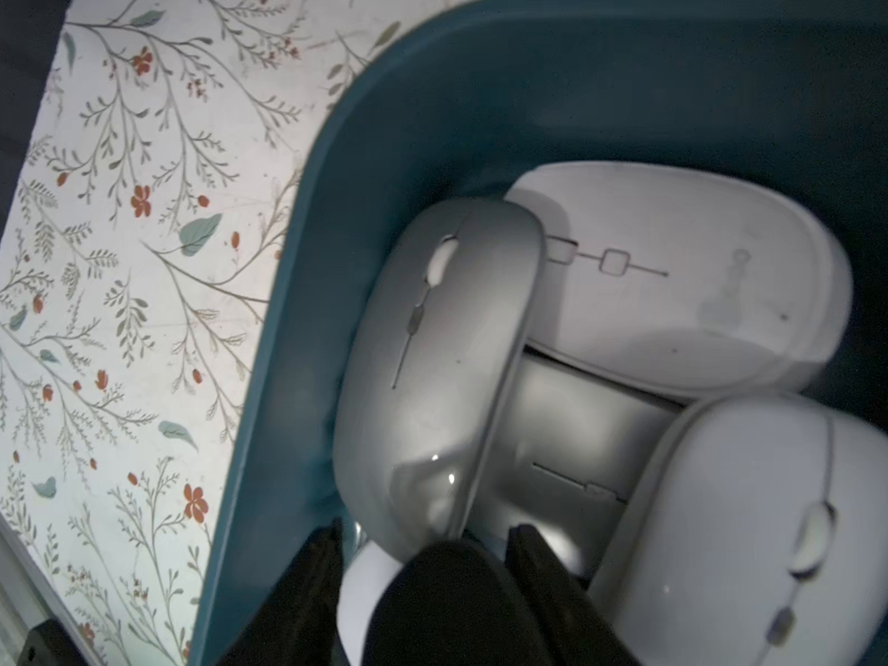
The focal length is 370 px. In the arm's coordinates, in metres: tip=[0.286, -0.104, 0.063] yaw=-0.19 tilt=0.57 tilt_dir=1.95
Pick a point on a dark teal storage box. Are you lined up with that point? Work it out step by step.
Dark teal storage box: pixel (802, 100)
Spot straight below the gripper: (429, 526)
Gap right in the image ≈ 0.082 m
Gap up in the image ≈ 0.095 m
Image right, in the arm's axes = (cos(yaw), sin(yaw)) = (cos(-0.19), sin(-0.19)) = (0.982, -0.189)
Image up, in the arm's axes = (-sin(yaw), cos(yaw)) = (0.189, 0.982)
Move = gap right · image right + gap up · image up = 0.082 · (0.982, -0.189) + 0.095 · (0.189, 0.982) = (0.098, 0.078) m
Target = tip + move = (0.286, -0.104) + (0.098, 0.078) = (0.384, -0.026) m
Length of the move = √(0.098² + 0.078²) = 0.125 m
Lined up (within 0.02 m)? 0.125 ≥ 0.02, so no
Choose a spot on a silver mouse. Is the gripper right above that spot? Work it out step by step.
Silver mouse: pixel (435, 352)
Spot straight below the gripper: (429, 526)
Gap right in the image ≈ 0.002 m
Gap up in the image ≈ 0.045 m
Image right, in the arm's axes = (cos(yaw), sin(yaw)) = (cos(-0.19), sin(-0.19)) = (0.982, -0.189)
Image up, in the arm's axes = (-sin(yaw), cos(yaw)) = (0.189, 0.982)
Move = gap right · image right + gap up · image up = 0.002 · (0.982, -0.189) + 0.045 · (0.189, 0.982) = (0.010, 0.044) m
Target = tip + move = (0.286, -0.104) + (0.010, 0.044) = (0.296, -0.060) m
Length of the move = √(0.010² + 0.044²) = 0.045 m
Lined up (within 0.02 m)? 0.045 ≥ 0.02, so no
